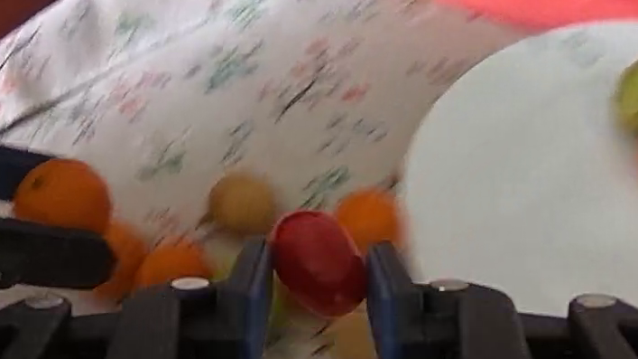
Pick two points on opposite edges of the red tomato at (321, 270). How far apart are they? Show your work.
True size: about 2.6 cm
Edges: (289, 213), (345, 313)
Size in the image = sqrt((345 - 289)^2 + (313 - 213)^2) = 115 px
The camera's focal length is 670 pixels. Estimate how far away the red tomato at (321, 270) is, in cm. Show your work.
Depth = focal length * true size / size in the image = 670 * 2.6 / 115 = 15.1 cm
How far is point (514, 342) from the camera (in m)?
0.082
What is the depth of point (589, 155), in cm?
26.4
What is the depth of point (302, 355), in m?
0.227
